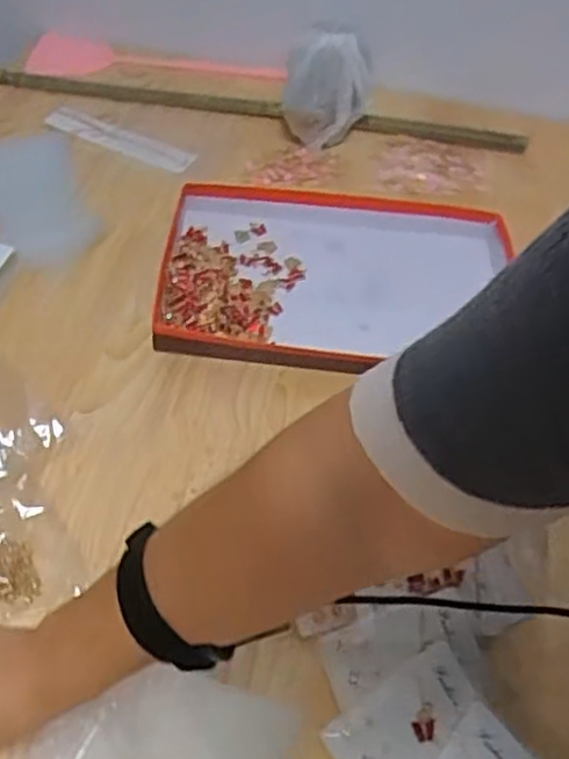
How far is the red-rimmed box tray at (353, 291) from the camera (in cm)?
76.8
